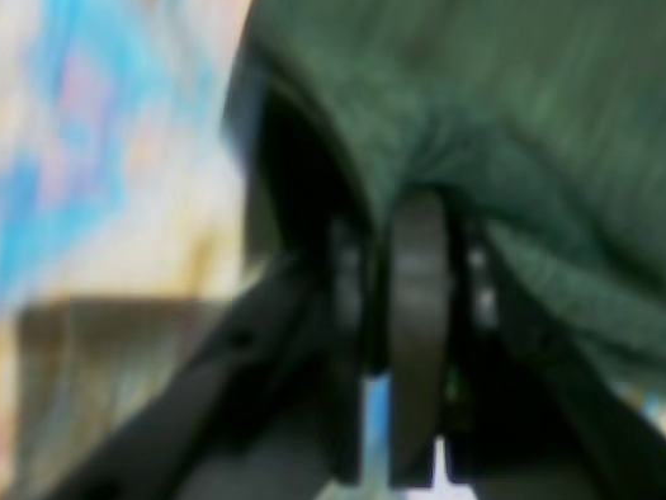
**Question:** If I'm looking through this camera, how far away is the surface at [13, 235]?
**Answer:** around 145 millimeters

**Question:** I need the actual distance from the surface at [18, 71] to the surface at [48, 361], not the on-screen one.
**Answer:** around 58 millimeters

**Question:** How much distance lies between the surface at [471, 65] and the surface at [595, 240], point to point?
**Answer:** around 45 millimeters

